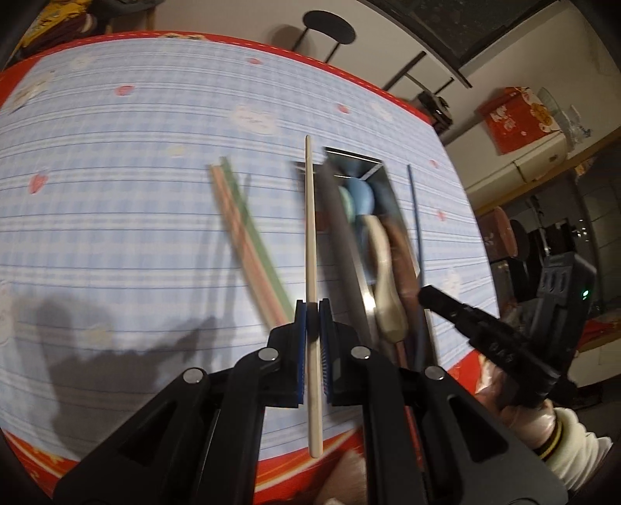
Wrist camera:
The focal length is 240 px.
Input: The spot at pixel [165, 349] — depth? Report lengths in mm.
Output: 150 millimetres.
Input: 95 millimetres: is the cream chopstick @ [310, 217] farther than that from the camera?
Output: Yep.
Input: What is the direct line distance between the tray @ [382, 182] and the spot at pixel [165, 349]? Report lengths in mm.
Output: 302 millimetres.
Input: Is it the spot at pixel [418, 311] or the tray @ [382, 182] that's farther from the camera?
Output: The tray @ [382, 182].
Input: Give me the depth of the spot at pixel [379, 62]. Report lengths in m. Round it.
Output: 1.03 metres.
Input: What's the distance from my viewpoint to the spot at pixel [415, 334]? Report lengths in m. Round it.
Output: 0.26 metres.
